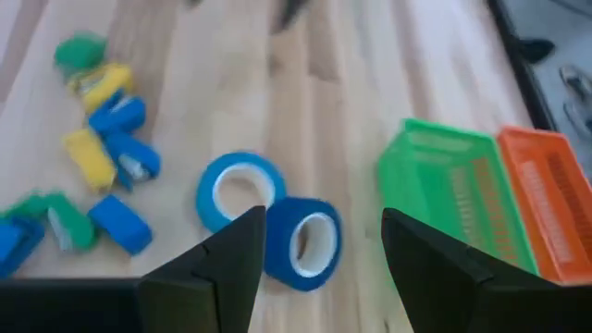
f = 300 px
[INFO] fingertips to the green basket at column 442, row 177 along approach axis: 20.2 centimeters
[INFO] hand lateral shift for the tape at column 302, row 268: left by 0.6 centimeters
[INFO] the green basket horizontal side vs hand: right
[INFO] TCP approach offset of the tape at column 302, row 268: 7.5 centimeters
[INFO] required vertical fingertip shift to the tape at column 302, row 268, wrist frame: down by 8.3 centimeters
